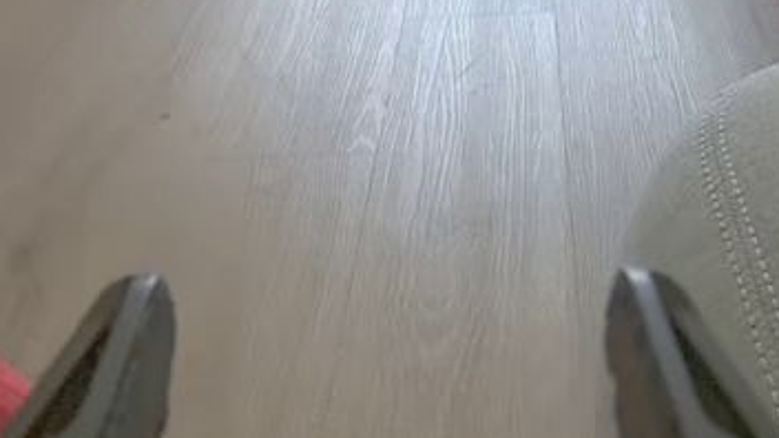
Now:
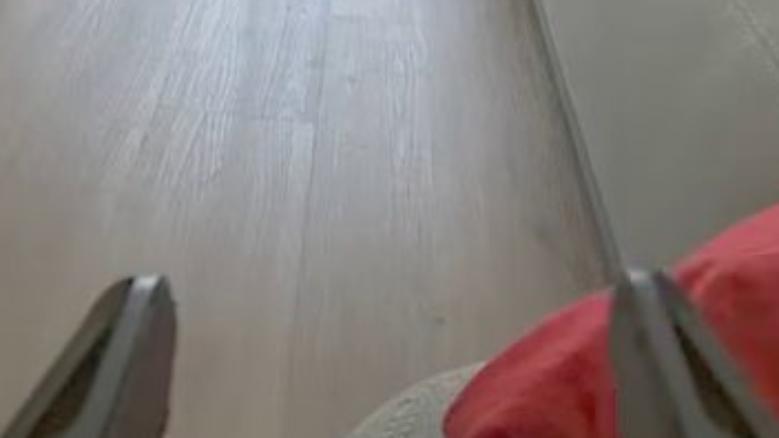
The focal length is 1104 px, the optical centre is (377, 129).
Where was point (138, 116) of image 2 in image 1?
[390, 27]
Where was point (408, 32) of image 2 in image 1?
out of view
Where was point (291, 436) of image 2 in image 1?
[587, 264]
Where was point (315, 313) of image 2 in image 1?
[589, 164]
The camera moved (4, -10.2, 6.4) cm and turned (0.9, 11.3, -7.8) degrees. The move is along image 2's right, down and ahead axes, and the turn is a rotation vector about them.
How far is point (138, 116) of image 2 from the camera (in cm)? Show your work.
Match in image 1: (390, 27)
Lens distortion: small
With the camera's turn undone = (390, 27) rotated by (-0.9, -11.3, 7.8) degrees = (184, 31)
Parallax in y = 31 - 116 = -85 px
Pixels from centre = 31 - 129 = -98 px
Depth = (focal length * move down - pixels from centre * move ahead) / parallax = (1104 * (-10.2) - (-98) * 6.4) / (-85) = (-11260.8 - (-627.2)) / (-85) = -10633.6 / (-85) = 125.1 cm
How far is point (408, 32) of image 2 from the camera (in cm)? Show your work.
Match in image 1: out of view, so can't triangulate
Depth: about 150.8 cm
